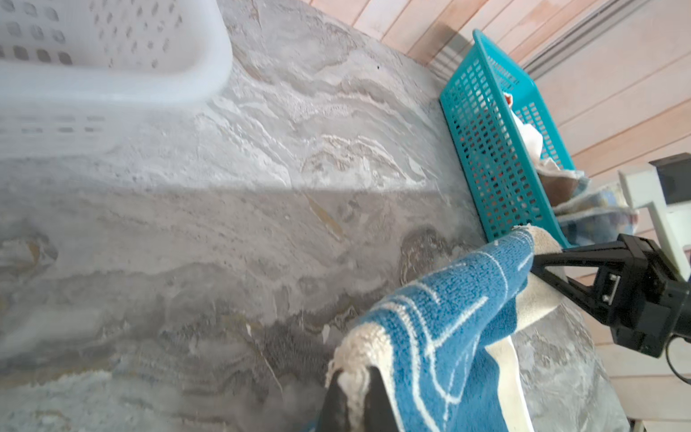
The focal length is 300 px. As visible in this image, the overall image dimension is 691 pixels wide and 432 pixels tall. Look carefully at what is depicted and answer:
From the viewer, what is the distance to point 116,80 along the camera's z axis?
0.110m

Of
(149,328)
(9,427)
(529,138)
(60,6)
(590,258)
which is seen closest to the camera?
(9,427)

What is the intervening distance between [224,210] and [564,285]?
1.063ft

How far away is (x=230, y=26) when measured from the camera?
297 millimetres

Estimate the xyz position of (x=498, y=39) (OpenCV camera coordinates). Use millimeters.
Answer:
(307, -330, 584)

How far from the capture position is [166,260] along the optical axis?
19.4 centimetres

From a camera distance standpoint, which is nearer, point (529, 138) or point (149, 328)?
point (149, 328)

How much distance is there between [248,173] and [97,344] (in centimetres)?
13.9

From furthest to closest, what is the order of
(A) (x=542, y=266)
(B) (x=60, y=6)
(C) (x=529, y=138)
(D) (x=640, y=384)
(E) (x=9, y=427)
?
(D) (x=640, y=384) → (C) (x=529, y=138) → (A) (x=542, y=266) → (B) (x=60, y=6) → (E) (x=9, y=427)

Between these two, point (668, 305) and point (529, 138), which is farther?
point (529, 138)

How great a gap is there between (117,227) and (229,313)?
82 millimetres

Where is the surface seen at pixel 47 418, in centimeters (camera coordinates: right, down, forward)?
(-13.6, 8.7, 14.4)

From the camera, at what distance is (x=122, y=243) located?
18.3 centimetres

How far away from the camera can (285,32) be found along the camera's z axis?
1.129 feet

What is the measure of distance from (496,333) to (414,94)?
35.8cm

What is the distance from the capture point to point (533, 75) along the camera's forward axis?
0.684 metres

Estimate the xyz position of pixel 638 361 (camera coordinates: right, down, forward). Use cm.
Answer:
(59.8, 27.7, 59.1)

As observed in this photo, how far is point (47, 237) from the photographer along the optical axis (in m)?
0.166

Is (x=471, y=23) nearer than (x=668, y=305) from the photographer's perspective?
No

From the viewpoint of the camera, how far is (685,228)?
0.756 ft

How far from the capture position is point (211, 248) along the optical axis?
0.698 ft

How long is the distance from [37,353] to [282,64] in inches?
11.17

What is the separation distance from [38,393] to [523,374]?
0.467 m
